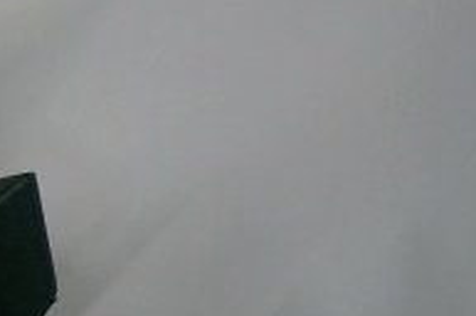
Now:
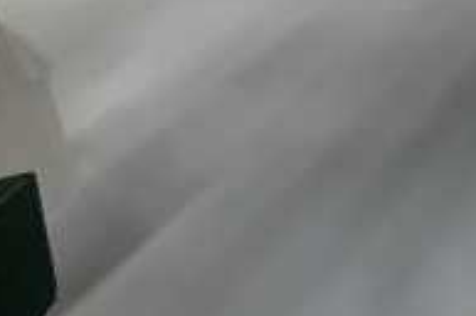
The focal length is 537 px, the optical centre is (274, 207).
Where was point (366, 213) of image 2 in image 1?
[348, 244]
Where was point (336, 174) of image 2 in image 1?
[311, 198]
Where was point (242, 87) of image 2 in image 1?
[200, 100]
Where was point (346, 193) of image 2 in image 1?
[324, 221]
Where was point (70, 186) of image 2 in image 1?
hidden
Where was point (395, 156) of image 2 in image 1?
[377, 171]
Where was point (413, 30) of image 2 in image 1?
[387, 19]
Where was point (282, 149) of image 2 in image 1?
[248, 172]
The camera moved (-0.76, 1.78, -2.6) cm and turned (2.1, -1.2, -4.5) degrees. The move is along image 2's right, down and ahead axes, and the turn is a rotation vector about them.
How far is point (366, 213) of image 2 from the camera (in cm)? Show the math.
Same point in image 1: (348, 244)
Lens distortion: small
With the camera's turn undone = (348, 244) rotated by (-2.1, 1.2, 4.5) degrees = (356, 270)
Parallax in y = 270 − 213 = 57 px
Pixels from centre = 270 − 207 = 63 px
Depth = (focal length × move down − pixels from centre × move ahead) / parallax = (537 × 1.78 − 63 × (-2.6)) / 57 = (955.86 − (-163.8)) / 57 = 1119.66 / 57 = 19.6 cm
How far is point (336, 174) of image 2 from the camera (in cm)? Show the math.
Same point in image 1: (311, 198)
Lens distortion: small
With the camera's turn undone = (311, 198) rotated by (-2.1, 1.2, 4.5) degrees = (322, 221)
Parallax in y = 221 − 174 = 47 px
Pixels from centre = 221 − 207 = 14 px
Depth = (focal length × move down − pixels from centre × move ahead) / parallax = (537 × 1.78 − 14 × (-2.6)) / 47 = (955.86 − (-36.4)) / 47 = 992.26 / 47 = 21.1 cm
